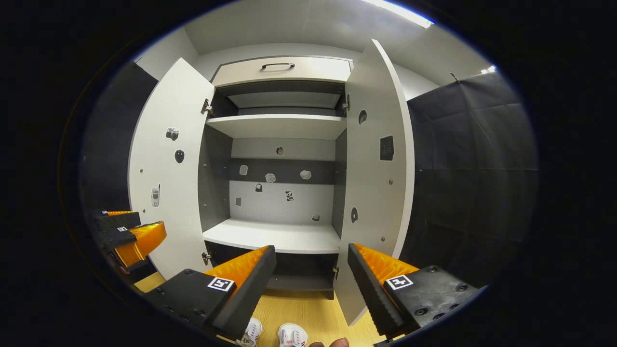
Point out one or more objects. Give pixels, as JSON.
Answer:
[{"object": "wood-grain floor", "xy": [308, 308]}]

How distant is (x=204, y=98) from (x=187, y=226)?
18.09 inches

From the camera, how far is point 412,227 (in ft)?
2.799

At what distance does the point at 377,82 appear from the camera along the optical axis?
216 millimetres

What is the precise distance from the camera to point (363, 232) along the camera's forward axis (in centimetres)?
27.8

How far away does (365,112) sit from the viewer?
0.290m

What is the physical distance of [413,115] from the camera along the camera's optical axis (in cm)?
92.0

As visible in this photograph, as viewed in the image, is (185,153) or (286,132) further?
(286,132)

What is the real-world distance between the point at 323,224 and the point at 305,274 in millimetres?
277

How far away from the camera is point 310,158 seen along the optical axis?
709 mm

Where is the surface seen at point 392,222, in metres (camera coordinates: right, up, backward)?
(0.115, -0.071, -0.183)

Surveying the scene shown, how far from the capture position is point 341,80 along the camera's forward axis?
410 millimetres

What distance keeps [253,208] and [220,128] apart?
0.438 meters

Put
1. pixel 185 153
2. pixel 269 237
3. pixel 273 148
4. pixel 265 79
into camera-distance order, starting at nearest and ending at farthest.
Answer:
pixel 185 153 → pixel 265 79 → pixel 269 237 → pixel 273 148

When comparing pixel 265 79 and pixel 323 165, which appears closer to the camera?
pixel 265 79

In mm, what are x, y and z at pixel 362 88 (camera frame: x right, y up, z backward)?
(124, 236, -291)

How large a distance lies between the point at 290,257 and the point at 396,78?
2.646ft

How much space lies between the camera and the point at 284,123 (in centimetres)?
49.0
